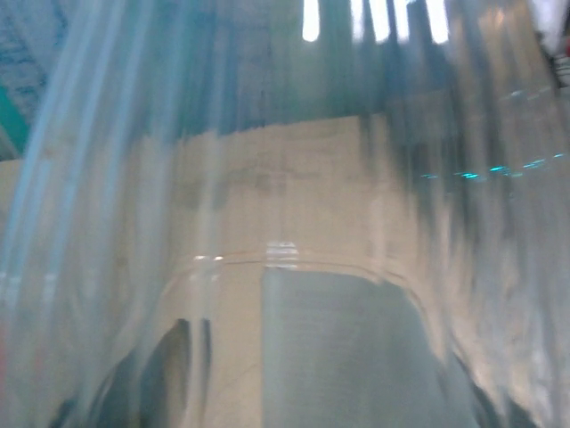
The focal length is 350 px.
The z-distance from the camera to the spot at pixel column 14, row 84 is 61.0 cm.
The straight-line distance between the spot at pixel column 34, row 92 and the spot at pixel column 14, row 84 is 3.1 cm.
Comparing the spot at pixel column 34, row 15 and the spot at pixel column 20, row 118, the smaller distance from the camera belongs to the spot at pixel column 34, row 15.
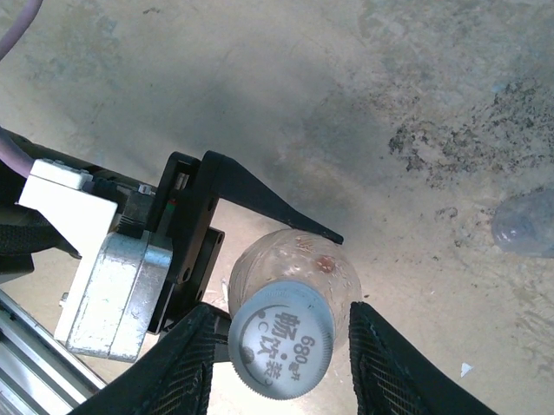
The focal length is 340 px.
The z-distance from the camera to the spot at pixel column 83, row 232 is 11.6 cm.
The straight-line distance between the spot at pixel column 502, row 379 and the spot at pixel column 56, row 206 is 39.0 cm.
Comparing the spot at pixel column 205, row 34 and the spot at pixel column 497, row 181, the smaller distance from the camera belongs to the spot at pixel column 497, row 181.
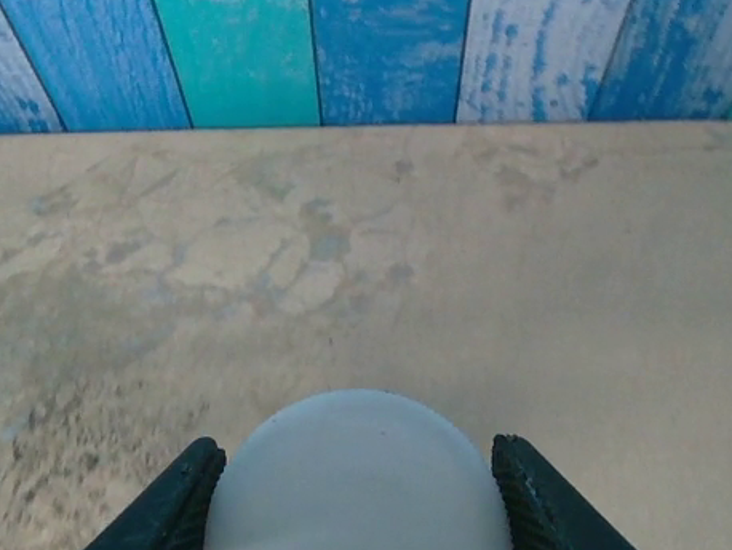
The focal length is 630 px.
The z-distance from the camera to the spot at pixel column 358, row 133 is 42.6 cm.
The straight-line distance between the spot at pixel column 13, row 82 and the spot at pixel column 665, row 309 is 44.2 cm.
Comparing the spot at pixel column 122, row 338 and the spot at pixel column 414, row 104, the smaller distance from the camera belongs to the spot at pixel column 122, row 338.
